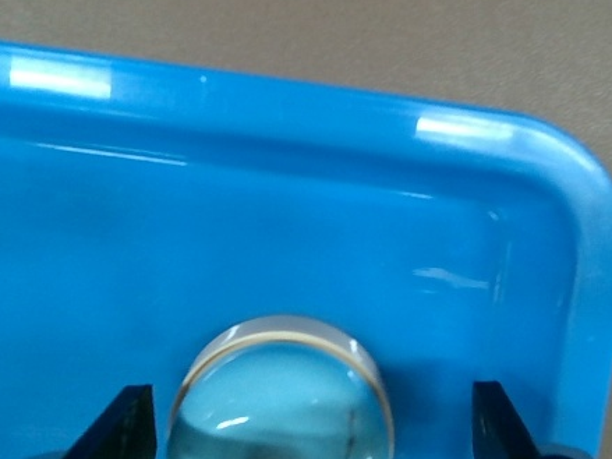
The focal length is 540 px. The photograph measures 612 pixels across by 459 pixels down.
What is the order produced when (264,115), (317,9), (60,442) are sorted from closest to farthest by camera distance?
(264,115)
(317,9)
(60,442)

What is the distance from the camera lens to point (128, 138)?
0.149 metres

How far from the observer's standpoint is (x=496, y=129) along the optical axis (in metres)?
0.123

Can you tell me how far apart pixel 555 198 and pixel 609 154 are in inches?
1.67

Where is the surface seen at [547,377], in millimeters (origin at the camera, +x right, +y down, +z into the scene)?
(63, 39, 138)

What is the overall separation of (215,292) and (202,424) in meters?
0.041

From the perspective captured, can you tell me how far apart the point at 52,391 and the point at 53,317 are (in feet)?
0.075

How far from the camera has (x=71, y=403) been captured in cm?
17.1

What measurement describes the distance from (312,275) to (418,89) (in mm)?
63

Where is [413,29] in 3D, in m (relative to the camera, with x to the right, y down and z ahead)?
(0.031, -0.058, 0.151)

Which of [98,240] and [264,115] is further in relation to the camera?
[98,240]

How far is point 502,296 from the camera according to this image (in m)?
0.156

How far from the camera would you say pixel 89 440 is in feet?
0.414

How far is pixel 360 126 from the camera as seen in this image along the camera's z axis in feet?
0.409

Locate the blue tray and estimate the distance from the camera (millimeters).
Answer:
[318, 208], 157 millimeters

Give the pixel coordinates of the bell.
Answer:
(279,424)

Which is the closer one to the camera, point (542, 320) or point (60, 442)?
point (542, 320)

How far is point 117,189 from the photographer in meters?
0.159

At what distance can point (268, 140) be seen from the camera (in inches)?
5.11
